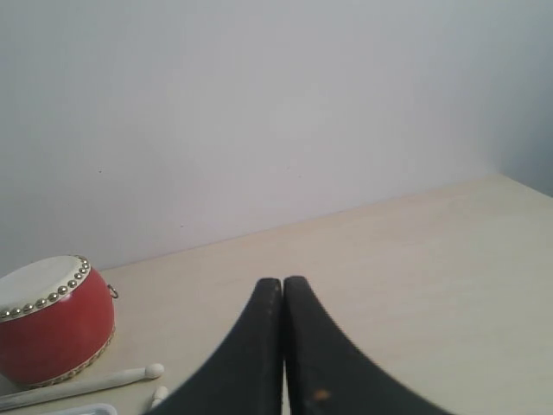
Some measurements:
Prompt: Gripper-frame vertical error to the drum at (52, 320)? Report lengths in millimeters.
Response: The up/down move of the end effector in its own frame that lines it up with the drum at (52, 320) is 206 mm down.

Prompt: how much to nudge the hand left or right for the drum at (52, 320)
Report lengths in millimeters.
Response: Measured left/right from the fingertips, the drum at (52, 320) sits 229 mm to the left.

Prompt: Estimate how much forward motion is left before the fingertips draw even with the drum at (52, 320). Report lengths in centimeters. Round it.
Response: To be level with the drum at (52, 320), the gripper must still advance 27 cm.

